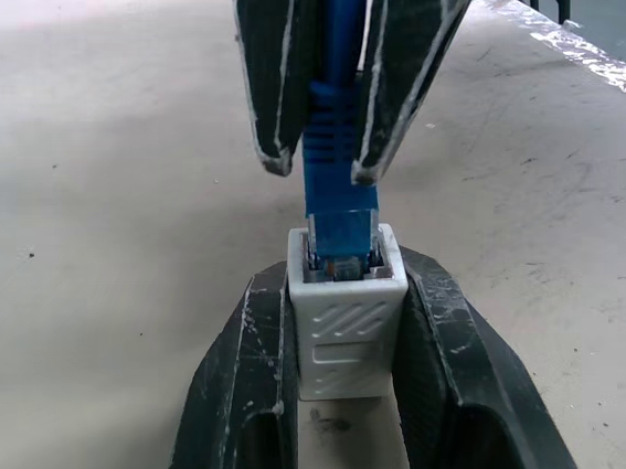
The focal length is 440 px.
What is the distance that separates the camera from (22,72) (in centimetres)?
21.0

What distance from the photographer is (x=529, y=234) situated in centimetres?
12.6

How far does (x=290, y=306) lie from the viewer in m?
0.08

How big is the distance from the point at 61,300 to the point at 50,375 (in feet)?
0.07

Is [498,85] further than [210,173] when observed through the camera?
Yes

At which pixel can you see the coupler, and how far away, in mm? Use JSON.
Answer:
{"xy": [346, 312], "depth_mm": 76}

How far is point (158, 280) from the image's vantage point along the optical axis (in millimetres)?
114

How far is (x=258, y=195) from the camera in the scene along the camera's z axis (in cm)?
13.9

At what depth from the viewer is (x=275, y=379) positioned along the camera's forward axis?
0.06 m

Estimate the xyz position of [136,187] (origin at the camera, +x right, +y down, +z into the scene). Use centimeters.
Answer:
(-5.9, -1.6, 14.4)

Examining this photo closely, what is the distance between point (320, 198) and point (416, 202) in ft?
0.24

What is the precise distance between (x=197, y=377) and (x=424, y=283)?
0.136 feet

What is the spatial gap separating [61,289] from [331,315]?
0.08 metres

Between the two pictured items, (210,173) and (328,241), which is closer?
(328,241)

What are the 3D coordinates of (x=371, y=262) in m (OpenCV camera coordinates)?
(0.011, 0.005, 0.079)

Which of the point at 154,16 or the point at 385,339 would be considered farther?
the point at 154,16

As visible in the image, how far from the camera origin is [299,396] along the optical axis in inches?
3.47

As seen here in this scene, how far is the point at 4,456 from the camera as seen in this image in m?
0.08

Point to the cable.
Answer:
(335, 146)
